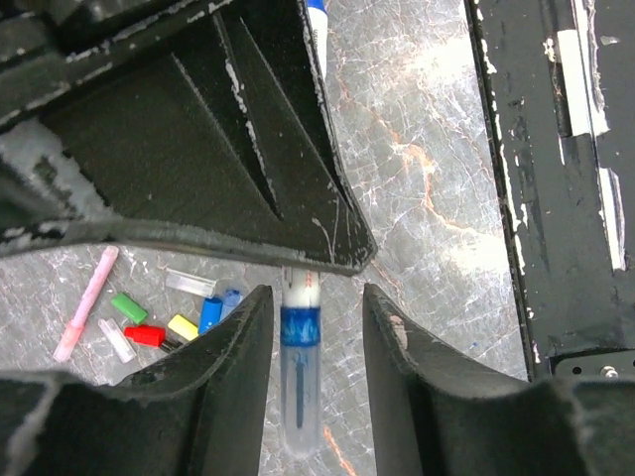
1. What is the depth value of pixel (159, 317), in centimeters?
approximately 36.8 cm
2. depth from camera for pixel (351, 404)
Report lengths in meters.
approximately 0.349 m
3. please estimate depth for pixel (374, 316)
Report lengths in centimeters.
approximately 11.1 cm
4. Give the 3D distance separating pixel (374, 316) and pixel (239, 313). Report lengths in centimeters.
approximately 3.5 cm
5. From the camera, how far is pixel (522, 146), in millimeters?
approximately 297 mm
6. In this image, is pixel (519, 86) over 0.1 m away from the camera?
yep
